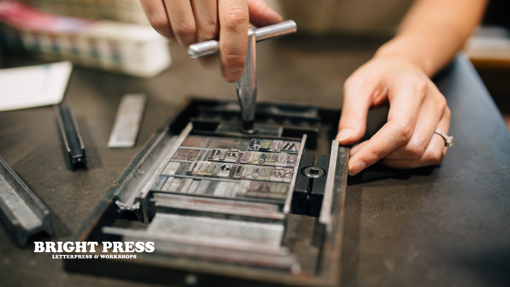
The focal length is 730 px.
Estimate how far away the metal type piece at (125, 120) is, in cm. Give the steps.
Edges: (135, 93), (120, 147)
True span ≈ 4.3 cm
Apparent span = √((135 − 120)² + (147 − 93)²) = 56 px
Distance = focal length × true span ÷ apparent span = 730 × 4.3 ÷ 56 = 56.1 cm
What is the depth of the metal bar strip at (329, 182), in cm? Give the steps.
Edges: (338, 142), (323, 224)
True span ≈ 5.1 cm
Apparent span = √((338 − 323)² + (224 − 142)²) = 83 px
Distance = focal length × true span ÷ apparent span = 730 × 5.1 ÷ 83 = 44.9 cm
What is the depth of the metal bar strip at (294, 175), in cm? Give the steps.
Edges: (305, 133), (285, 214)
True span ≈ 5.1 cm
Apparent span = √((305 − 285)² + (214 − 133)²) = 83 px
Distance = focal length × true span ÷ apparent span = 730 × 5.1 ÷ 83 = 44.9 cm
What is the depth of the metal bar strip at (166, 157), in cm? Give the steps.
Edges: (192, 122), (140, 197)
True span ≈ 5.9 cm
Apparent span = √((192 − 140)² + (197 − 122)²) = 91 px
Distance = focal length × true span ÷ apparent span = 730 × 5.9 ÷ 91 = 47.3 cm
